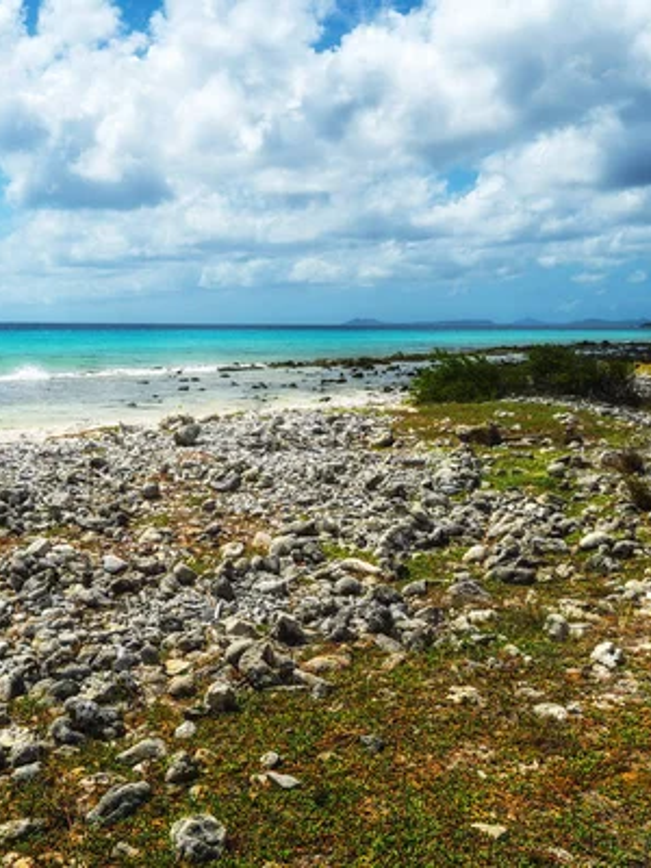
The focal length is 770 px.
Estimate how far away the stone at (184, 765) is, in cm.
608.2
